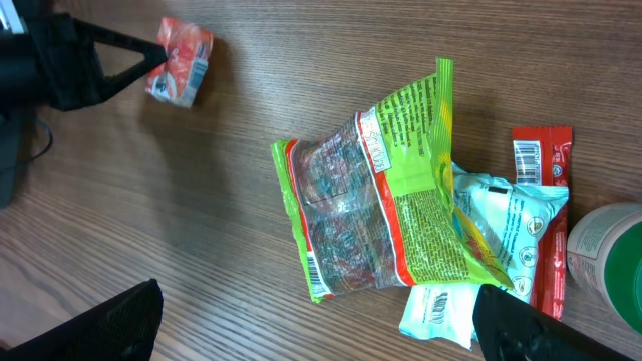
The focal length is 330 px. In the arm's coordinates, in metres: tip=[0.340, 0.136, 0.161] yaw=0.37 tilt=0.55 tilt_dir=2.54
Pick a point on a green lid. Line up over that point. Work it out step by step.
Green lid: pixel (623, 270)
Spot straight below the gripper: (383, 235)
Gap right in the picture: about 0.116 m
Gap up in the picture: about -0.005 m
Picture right, in the arm's axes = (cos(yaw), sin(yaw)) = (cos(0.37), sin(0.37)) = (0.932, 0.362)
Picture up, in the arm's axes = (-sin(yaw), cos(yaw)) = (-0.362, 0.932)
Move = gap right * picture right + gap up * picture up = 0.116 * (0.932, 0.362) + (-0.005) * (-0.362, 0.932) = (0.110, 0.037) m
Target = tip + move = (0.340, 0.136) + (0.110, 0.037) = (0.450, 0.173) m
Length of the move = sqrt(0.110^2 + 0.037^2) = 0.116 m
Lined up before moving (within 0.02 m)? 0.116 >= 0.02, so no
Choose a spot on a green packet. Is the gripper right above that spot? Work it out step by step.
Green packet: pixel (384, 234)
Spot straight below the gripper: (383, 235)
Gap right in the picture: about 0.001 m
Gap up in the picture: about 0.001 m
Picture right, in the arm's axes = (cos(yaw), sin(yaw)) = (cos(0.37), sin(0.37)) = (0.932, 0.362)
Picture up, in the arm's axes = (-sin(yaw), cos(yaw)) = (-0.362, 0.932)
Move = gap right * picture right + gap up * picture up = 0.001 * (0.932, 0.362) + 0.001 * (-0.362, 0.932) = (0.001, 0.001) m
Target = tip + move = (0.340, 0.136) + (0.001, 0.001) = (0.341, 0.137) m
Length of the move = sqrt(0.001^2 + 0.001^2) = 0.001 m
Lined up (within 0.02 m)? 0.001 < 0.02, so yes
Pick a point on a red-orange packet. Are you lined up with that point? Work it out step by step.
Red-orange packet: pixel (175, 79)
Spot straight below the gripper: (383, 235)
Gap right in the picture: about -0.196 m
Gap up in the picture: about 0.132 m
Picture right, in the arm's axes = (cos(yaw), sin(yaw)) = (cos(0.37), sin(0.37)) = (0.932, 0.362)
Picture up, in the arm's axes = (-sin(yaw), cos(yaw)) = (-0.362, 0.932)
Move = gap right * picture right + gap up * picture up = -0.196 * (0.932, 0.362) + 0.132 * (-0.362, 0.932) = (-0.230, 0.052) m
Target = tip + move = (0.340, 0.136) + (-0.230, 0.052) = (0.110, 0.188) m
Length of the move = sqrt((-0.230)^2 + 0.052^2) = 0.236 m
Lined up (within 0.02 m)? 0.236 >= 0.02, so no
